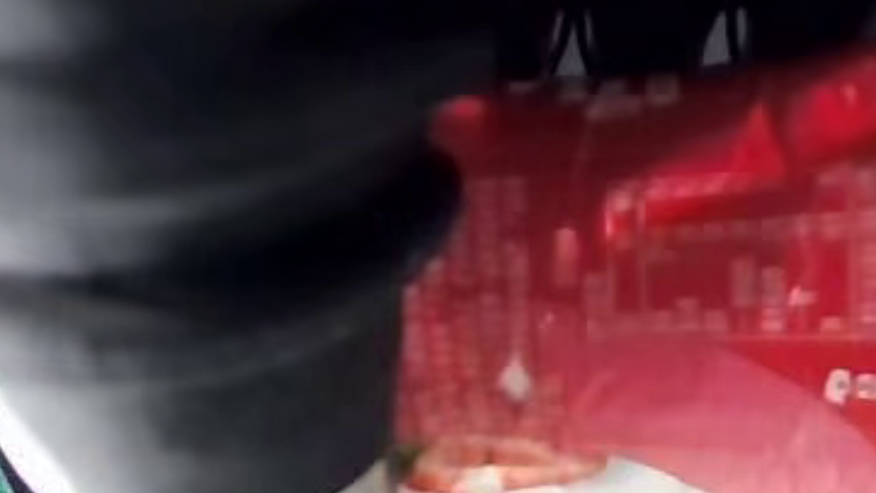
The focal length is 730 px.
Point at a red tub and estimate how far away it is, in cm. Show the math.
Pixel: (721, 278)
Opposite edges: (678, 477), (714, 73)
Size in the image = √((714 − 678)² + (477 − 73)²) = 406 px
Physical size ≈ 4.6 cm
Depth = focal length × physical size ÷ size in the image = 730 × 4.6 ÷ 406 = 8.3 cm
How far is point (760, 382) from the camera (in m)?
0.081
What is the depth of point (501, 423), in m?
0.089
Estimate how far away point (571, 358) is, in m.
0.084
